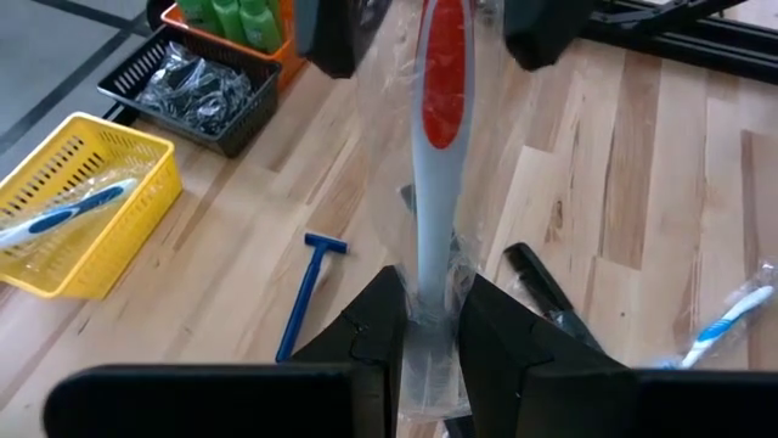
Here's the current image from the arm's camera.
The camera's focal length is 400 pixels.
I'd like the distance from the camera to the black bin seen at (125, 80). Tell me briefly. Estimated at 404 millimeters.
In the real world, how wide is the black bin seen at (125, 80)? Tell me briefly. Something like 156 millimeters.
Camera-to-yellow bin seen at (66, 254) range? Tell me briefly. Depth: 340 millimeters.
